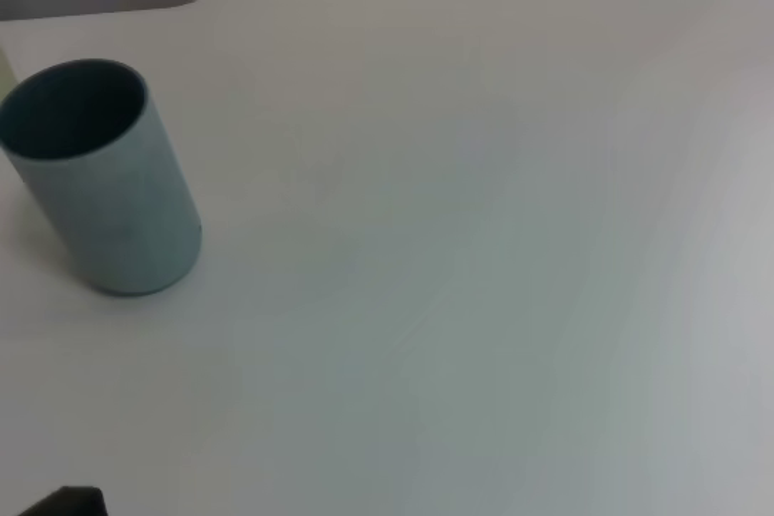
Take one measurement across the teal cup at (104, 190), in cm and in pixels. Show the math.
True size ≈ 11.4 cm
Endpoints: (53, 67), (147, 294)
Size in pixels = √((147 − 53)² + (294 − 67)²) = 246 px
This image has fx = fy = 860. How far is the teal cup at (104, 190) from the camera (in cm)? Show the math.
Depth = focal length × true size ÷ size in pixels = 860 × 11.4 ÷ 246 = 39.9 cm
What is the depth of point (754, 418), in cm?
38.5
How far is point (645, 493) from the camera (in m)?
0.36
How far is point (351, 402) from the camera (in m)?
0.40
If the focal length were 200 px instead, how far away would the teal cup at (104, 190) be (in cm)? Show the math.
Depth = focal length × true size ÷ size in pixels = 200 × 11.4 ÷ 246 = 9.3 cm
